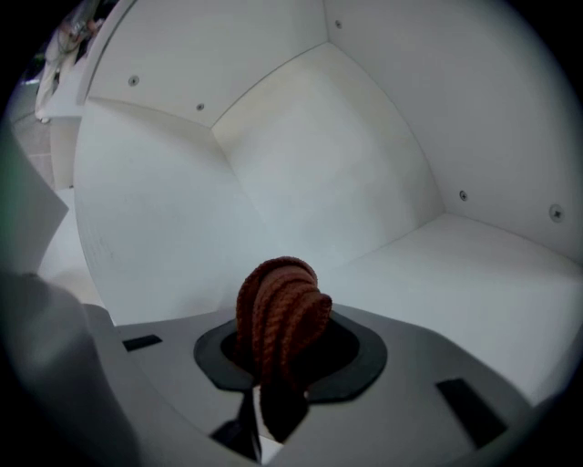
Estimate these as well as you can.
How far from the camera would you say the surface at (405, 166) is? [inches] Just the number. -> 7
Which object has the greater depth, the surface at (189, 212) or the surface at (317, 187)? -> surface at (317, 187)
Now determine: the surface at (393, 220) or the surface at (404, 314), which is farther from the camera? -> surface at (393, 220)
Please tell me the depth of the surface at (185, 173) as seen from the camera. [inches] Just the number. -> 6
